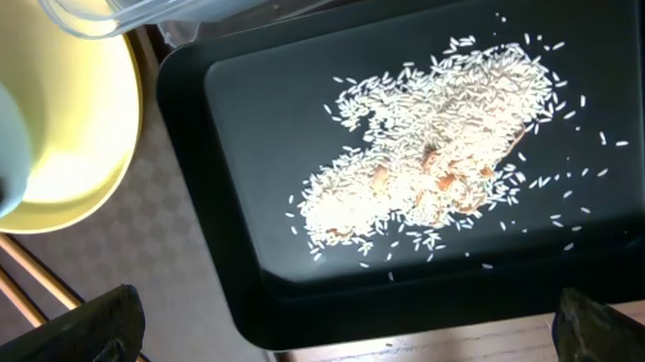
lateral gap from the jaws to the black tray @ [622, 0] (m; count right as positive): 0.148
gripper tip distance to the yellow plate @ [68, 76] (m): 0.253
gripper advance to level with the black tray (m): 0.167
